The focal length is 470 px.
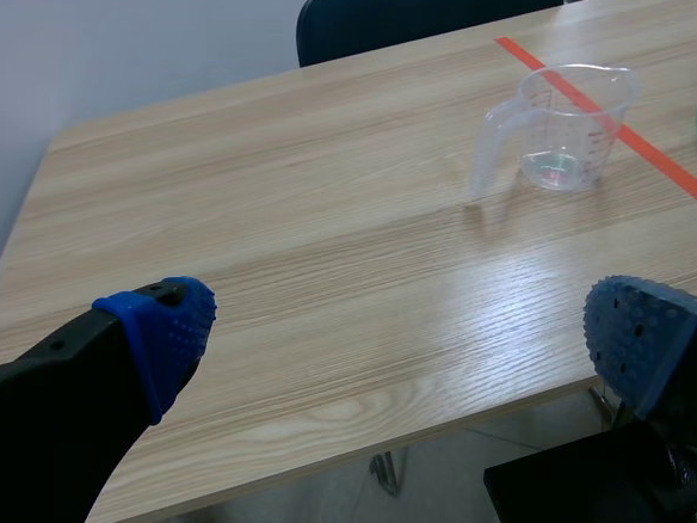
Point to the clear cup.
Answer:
[562,127]

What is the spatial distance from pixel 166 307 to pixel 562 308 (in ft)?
1.036

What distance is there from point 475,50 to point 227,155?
1.257ft

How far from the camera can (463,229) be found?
41.7cm

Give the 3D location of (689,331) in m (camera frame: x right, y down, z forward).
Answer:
(0.058, 0.012, 0.077)

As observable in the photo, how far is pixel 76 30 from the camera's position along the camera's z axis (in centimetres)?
65.9

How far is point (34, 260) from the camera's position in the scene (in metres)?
0.479

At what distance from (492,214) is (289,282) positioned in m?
0.193

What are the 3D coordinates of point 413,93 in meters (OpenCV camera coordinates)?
(0.084, -0.216, 0.609)

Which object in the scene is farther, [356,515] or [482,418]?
[356,515]

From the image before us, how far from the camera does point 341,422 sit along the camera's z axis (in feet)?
1.005

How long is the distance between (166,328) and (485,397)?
0.255 metres

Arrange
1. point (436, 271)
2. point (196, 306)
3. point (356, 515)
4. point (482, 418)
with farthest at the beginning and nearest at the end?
1. point (356, 515)
2. point (436, 271)
3. point (482, 418)
4. point (196, 306)

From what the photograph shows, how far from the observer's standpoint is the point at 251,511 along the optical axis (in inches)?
38.42

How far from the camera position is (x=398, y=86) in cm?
62.8

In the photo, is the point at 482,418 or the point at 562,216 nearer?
the point at 482,418

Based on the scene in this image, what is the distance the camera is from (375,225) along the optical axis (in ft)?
1.439

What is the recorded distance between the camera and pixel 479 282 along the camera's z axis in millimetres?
371
